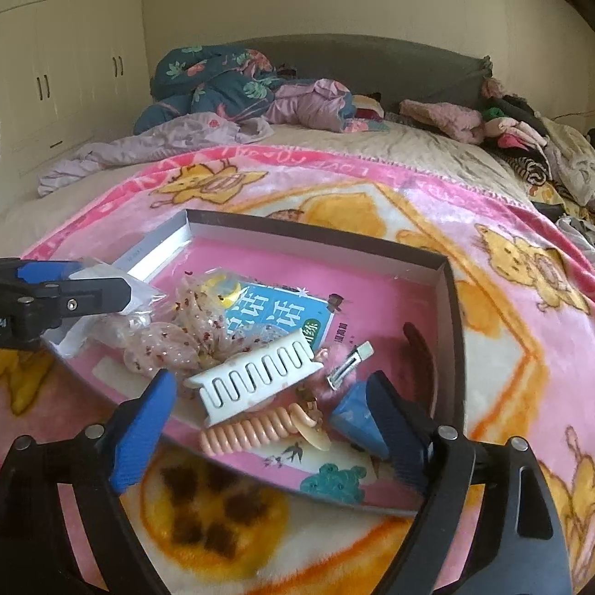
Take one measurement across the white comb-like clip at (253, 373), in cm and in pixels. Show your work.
Real span ≈ 2.7 cm
Edge pixels: (243, 353), (265, 399)
Span in the image = sqrt((265 - 243)^2 + (399 - 353)^2) = 51 px
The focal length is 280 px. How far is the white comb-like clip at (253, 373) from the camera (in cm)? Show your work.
Distance from the camera = focal length * real span / span in the image = 280 * 2.7 / 51 = 14.8 cm
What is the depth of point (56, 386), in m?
0.18
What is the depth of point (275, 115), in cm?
104.5
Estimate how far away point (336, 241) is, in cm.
27.3
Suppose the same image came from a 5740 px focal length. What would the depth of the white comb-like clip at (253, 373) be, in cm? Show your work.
Distance from the camera = focal length * real span / span in the image = 5740 * 2.7 / 51 = 303.9 cm
